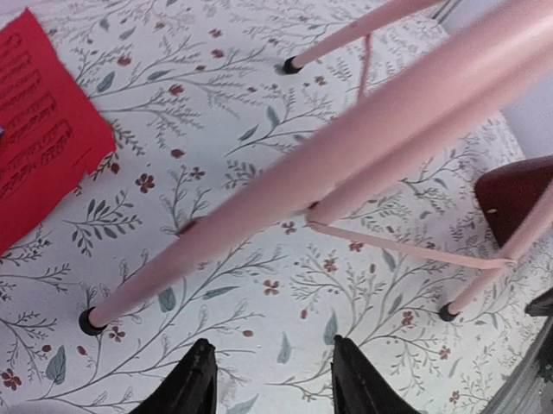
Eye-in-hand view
[request] how much distance between gripper fingers and the red page
[millimetres]
[reply] 255 mm
[request] What up/down adjustment of the end effector, in its own frame, centers it on the leg at (361, 29) (millimetres)?
[reply] 132 mm up
[request] How far is the leg at (361, 29) displaced sideways from the gripper fingers (millimetres)?
[reply] 80 mm to the right
[request] how far is the leg at (361, 29) in front of gripper along the direction its pointing
[millimetres]
[reply] 217 mm
